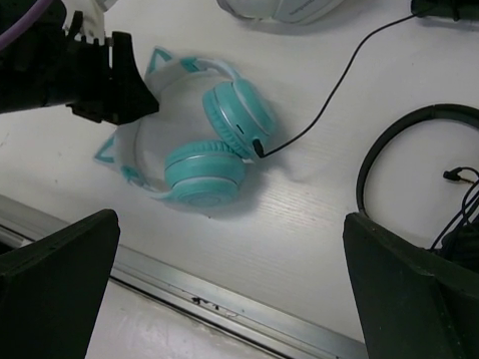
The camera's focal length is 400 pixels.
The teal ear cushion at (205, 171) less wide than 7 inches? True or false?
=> true
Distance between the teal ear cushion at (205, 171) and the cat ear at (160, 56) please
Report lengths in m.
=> 0.215 meters
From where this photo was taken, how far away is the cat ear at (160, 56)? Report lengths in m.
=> 0.519 meters
